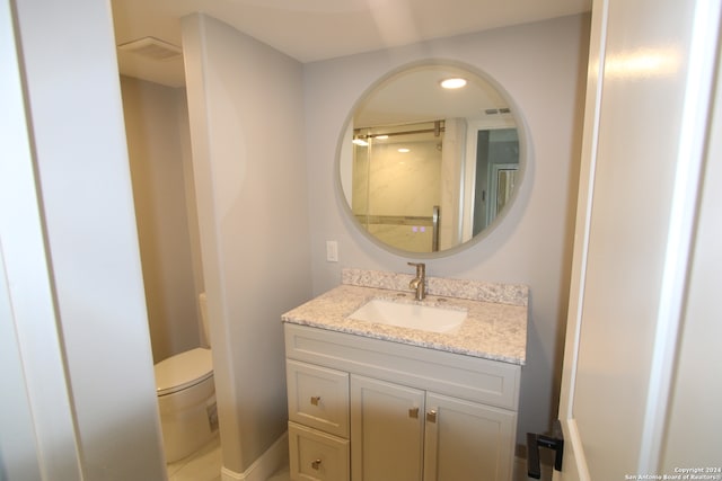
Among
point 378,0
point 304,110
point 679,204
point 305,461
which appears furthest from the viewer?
point 304,110

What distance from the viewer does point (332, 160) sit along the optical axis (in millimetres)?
1873

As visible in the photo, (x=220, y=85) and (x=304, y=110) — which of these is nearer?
(x=220, y=85)

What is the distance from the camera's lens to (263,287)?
1.63m

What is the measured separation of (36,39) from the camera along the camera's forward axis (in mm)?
366

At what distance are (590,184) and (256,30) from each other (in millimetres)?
1490

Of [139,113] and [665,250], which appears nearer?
[665,250]

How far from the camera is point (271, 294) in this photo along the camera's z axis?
5.53 ft

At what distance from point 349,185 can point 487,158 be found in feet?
2.45

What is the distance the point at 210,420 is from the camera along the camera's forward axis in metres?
1.93

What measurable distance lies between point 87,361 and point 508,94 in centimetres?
169

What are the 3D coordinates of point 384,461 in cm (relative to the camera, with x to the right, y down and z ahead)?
(10, 91, 131)

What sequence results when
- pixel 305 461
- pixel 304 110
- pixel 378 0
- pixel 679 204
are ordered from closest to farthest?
pixel 679 204 < pixel 378 0 < pixel 305 461 < pixel 304 110

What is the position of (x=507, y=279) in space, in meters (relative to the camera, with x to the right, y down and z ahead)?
(0.72, 0.19, 1.56)

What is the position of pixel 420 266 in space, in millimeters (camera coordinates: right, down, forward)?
(303, 133, 1628)

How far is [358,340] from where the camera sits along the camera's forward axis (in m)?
1.29

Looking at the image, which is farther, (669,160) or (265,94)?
(265,94)

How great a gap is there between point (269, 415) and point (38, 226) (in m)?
1.64

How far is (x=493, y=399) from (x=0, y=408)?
1.19 metres

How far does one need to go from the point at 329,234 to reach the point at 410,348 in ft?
3.03

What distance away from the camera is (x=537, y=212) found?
147cm

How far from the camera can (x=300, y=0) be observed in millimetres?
1221

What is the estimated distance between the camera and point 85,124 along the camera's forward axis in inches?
16.4
